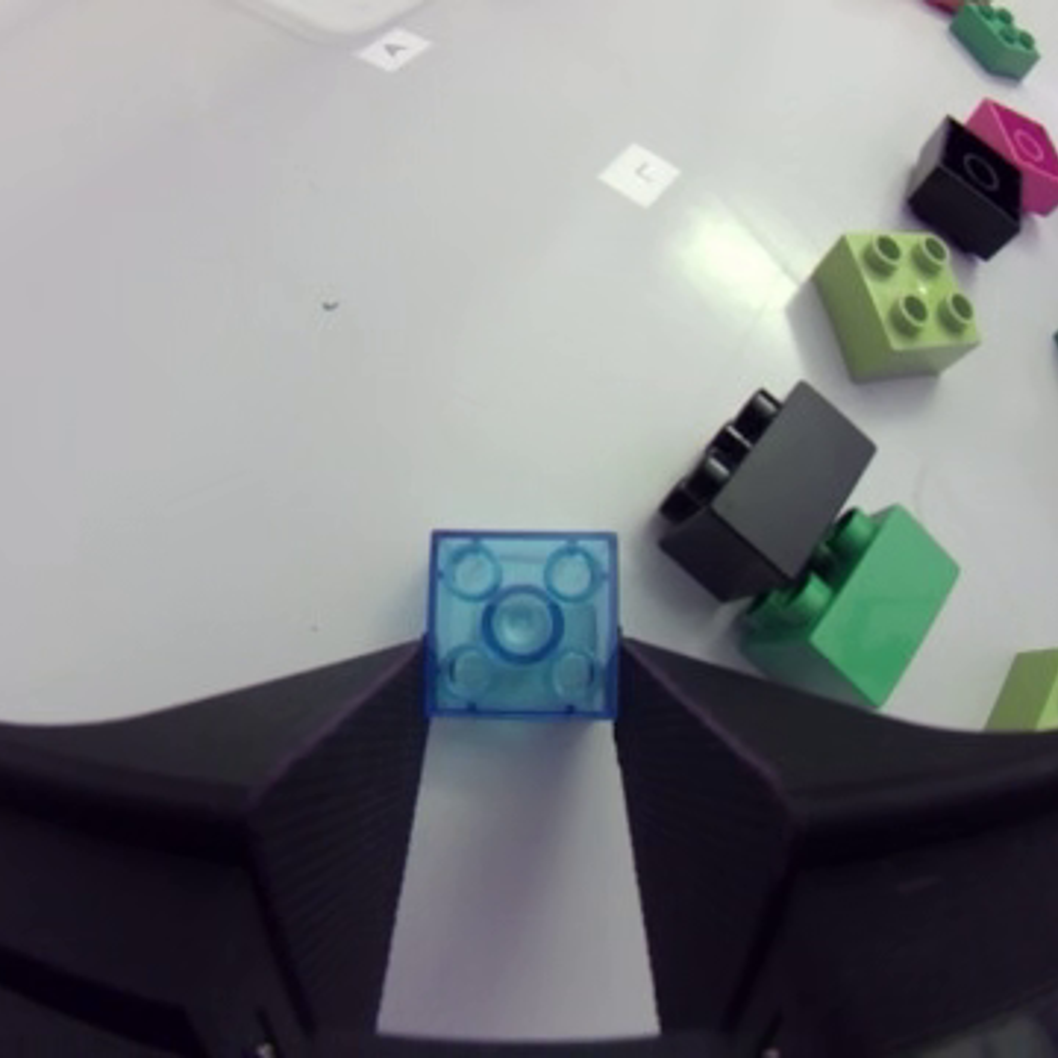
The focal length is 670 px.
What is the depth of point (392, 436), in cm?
13.4
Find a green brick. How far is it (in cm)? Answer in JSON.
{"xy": [903, 312], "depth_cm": 12.5}
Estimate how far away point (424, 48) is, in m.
0.167
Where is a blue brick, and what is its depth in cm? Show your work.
Position in the image: (524, 586)
Endpoints: (430, 625), (615, 625)
Size in the image = 615 - 430 = 185 px
True size ≈ 3.0 cm
Distance from the camera = focal length × true size / size in the image = 670 × 3.0 / 185 = 10.9 cm
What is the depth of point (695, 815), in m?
0.062
